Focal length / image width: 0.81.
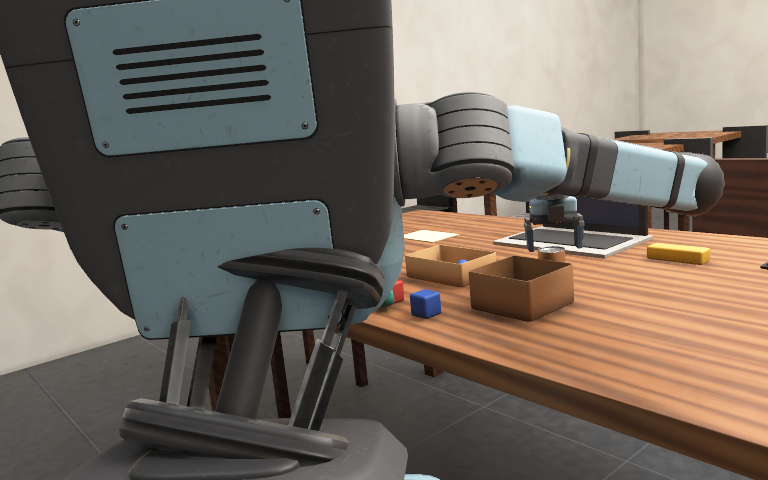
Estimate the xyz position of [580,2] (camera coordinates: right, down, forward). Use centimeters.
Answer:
(199.6, -241.3, 638.1)

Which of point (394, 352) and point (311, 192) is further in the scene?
point (394, 352)

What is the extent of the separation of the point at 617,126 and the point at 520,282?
642.5 centimetres

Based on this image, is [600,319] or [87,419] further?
[87,419]

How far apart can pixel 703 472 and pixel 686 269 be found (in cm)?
82.2

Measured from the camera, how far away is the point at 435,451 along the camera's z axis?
86.33 inches

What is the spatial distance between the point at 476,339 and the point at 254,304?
57.9 cm

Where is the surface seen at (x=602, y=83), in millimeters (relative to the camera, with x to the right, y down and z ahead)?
(2358, -1689, 6778)

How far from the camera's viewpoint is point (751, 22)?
627.3cm

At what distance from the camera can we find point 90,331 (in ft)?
11.809

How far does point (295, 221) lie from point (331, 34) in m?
0.202

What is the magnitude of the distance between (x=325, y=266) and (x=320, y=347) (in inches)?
3.47

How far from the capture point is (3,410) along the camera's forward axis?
2.880 meters

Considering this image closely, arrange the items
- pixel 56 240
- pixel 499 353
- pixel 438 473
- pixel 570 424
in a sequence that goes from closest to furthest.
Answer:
1. pixel 499 353
2. pixel 438 473
3. pixel 570 424
4. pixel 56 240

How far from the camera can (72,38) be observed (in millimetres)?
652

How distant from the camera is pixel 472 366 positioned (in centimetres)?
110.9

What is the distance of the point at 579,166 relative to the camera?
0.826 metres

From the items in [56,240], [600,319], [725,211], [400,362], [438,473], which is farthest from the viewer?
[56,240]

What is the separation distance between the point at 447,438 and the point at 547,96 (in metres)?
4.651

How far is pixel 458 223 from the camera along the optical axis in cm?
235.3

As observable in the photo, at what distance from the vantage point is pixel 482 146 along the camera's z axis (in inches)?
29.01

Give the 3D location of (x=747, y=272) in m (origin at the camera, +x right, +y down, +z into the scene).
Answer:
(0.826, 0.074, 1.428)

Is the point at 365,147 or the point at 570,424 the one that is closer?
the point at 365,147
